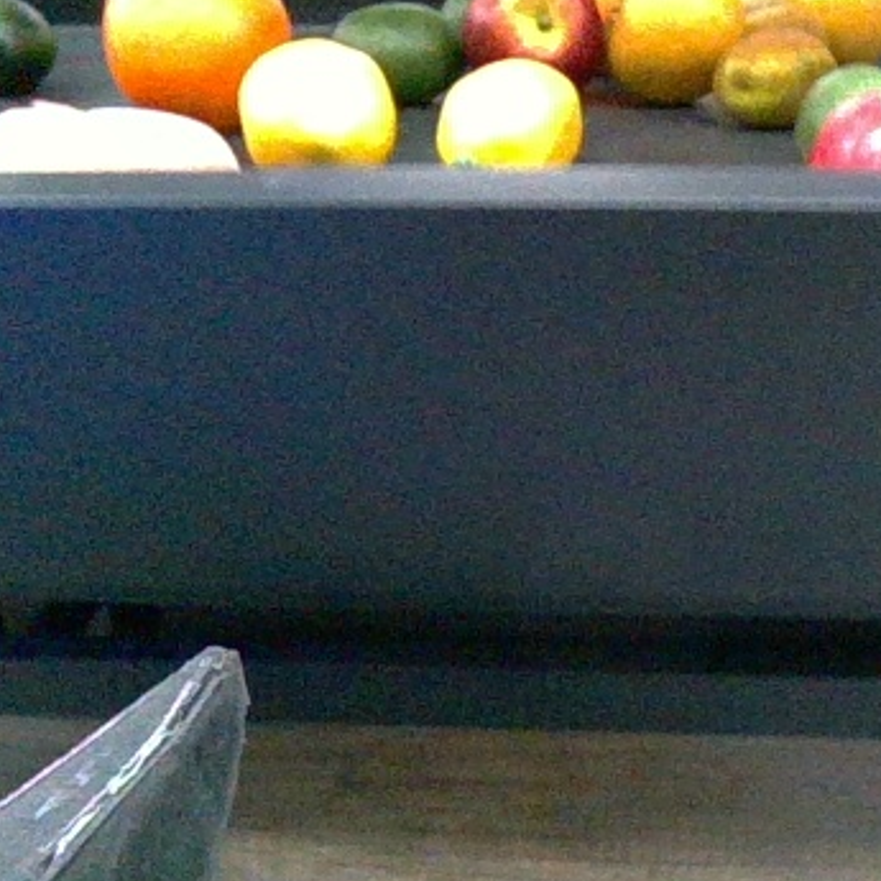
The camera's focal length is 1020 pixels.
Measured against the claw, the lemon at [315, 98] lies left.
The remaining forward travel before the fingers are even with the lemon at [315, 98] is 406 millimeters.
